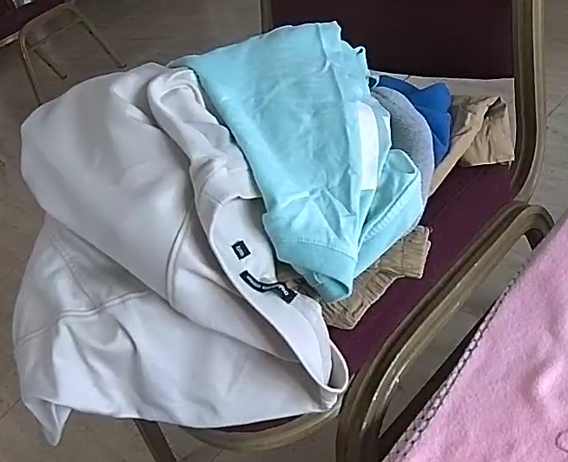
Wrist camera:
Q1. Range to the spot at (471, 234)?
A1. 490 millimetres

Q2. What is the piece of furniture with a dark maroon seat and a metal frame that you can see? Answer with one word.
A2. Chair

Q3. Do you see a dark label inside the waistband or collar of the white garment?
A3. Yes, there is one.

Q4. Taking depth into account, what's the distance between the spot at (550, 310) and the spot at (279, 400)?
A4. 226 millimetres

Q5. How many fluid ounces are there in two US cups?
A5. Two US cups hold 16 US fluid ounces.

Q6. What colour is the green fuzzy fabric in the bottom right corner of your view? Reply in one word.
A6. Pink

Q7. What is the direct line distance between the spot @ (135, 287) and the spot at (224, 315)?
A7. 68 millimetres

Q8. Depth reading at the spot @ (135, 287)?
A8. 439 millimetres

